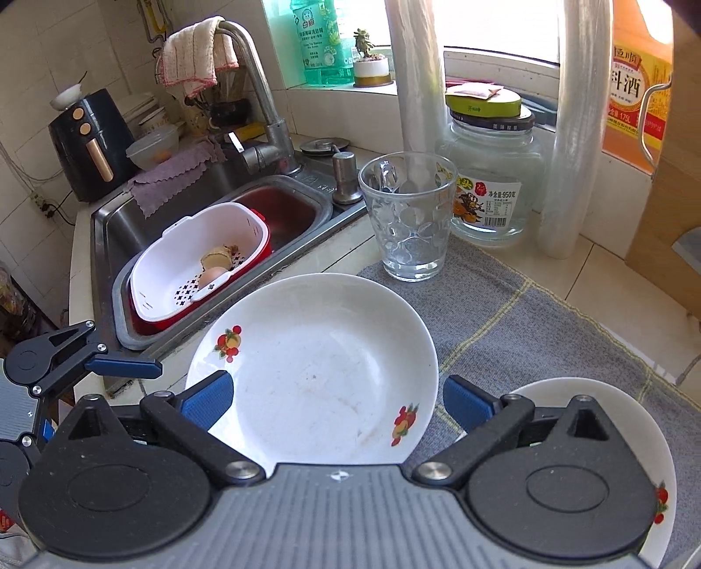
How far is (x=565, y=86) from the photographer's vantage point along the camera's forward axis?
0.562 ft

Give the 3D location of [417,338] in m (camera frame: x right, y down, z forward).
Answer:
(0.050, 0.026, 0.223)

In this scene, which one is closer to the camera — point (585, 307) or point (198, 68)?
point (585, 307)

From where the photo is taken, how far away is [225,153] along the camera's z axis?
2.502 feet

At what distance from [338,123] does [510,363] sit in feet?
1.58

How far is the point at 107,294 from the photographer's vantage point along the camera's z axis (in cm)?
40.0

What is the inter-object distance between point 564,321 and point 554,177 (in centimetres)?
12.8

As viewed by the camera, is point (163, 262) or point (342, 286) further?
point (163, 262)

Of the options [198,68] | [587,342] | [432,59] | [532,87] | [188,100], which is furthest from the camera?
[188,100]

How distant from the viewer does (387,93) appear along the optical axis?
1.257 feet

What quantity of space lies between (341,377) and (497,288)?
155 millimetres

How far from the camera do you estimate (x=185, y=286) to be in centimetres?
46.3

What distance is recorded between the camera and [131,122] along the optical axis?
34.04 inches

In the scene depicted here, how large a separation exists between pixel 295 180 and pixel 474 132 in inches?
12.44

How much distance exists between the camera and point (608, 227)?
0.25 meters

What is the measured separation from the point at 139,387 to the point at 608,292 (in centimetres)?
46.1

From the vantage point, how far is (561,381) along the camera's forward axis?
6.51 inches

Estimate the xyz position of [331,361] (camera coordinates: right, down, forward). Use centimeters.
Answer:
(-1.1, 4.6, 24.9)

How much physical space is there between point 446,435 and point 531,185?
0.23m

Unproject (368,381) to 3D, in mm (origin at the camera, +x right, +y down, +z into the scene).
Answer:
(16, 58, 233)

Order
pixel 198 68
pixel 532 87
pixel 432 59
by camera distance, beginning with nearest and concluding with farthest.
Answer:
pixel 432 59 < pixel 532 87 < pixel 198 68

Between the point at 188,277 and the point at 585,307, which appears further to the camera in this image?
the point at 188,277

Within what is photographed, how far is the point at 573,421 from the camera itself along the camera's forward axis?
0.07 metres
